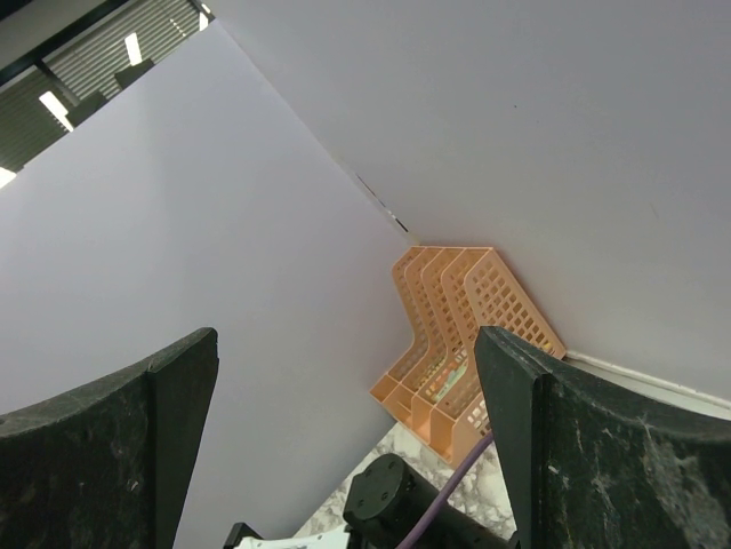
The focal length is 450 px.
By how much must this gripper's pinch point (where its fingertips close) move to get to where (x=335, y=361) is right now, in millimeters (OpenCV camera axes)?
(-69, 182, 908)

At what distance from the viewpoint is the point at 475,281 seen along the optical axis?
79.2cm

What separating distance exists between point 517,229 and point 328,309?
494mm

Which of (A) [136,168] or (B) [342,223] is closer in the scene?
(A) [136,168]

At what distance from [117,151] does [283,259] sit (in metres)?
0.393

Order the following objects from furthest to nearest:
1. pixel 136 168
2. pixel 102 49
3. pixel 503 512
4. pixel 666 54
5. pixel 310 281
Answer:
pixel 102 49
pixel 310 281
pixel 136 168
pixel 503 512
pixel 666 54

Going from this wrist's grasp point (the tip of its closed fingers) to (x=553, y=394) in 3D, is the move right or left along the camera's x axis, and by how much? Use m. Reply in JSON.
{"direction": "right", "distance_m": 0.044}

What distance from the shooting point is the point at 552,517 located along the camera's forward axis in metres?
0.092

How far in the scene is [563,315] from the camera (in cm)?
79.9

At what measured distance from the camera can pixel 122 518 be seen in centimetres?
8.8

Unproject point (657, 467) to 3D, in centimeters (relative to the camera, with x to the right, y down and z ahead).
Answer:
(3.8, 2.5, 5.9)

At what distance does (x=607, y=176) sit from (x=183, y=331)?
2.698 feet

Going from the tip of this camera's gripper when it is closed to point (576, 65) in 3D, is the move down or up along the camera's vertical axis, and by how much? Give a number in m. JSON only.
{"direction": "up", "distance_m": 0.217}

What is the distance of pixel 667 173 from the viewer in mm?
430

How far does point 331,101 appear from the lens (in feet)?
2.827

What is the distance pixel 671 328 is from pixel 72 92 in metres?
2.917

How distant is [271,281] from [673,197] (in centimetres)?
76.2

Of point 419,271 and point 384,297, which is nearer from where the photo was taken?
point 419,271

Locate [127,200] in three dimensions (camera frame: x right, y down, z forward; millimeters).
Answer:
(-481, -152, 893)

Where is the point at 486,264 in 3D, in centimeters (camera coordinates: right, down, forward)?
(21.0, -2.1, 79.8)

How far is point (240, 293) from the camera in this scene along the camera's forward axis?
3.199 feet

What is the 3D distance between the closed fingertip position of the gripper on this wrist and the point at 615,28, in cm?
37.9

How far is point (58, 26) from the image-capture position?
2376mm

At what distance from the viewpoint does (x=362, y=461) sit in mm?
1047

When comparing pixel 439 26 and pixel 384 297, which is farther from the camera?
pixel 384 297

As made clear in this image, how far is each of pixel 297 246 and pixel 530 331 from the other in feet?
1.709

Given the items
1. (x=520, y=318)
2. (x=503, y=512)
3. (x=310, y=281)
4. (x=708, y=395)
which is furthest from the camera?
(x=310, y=281)
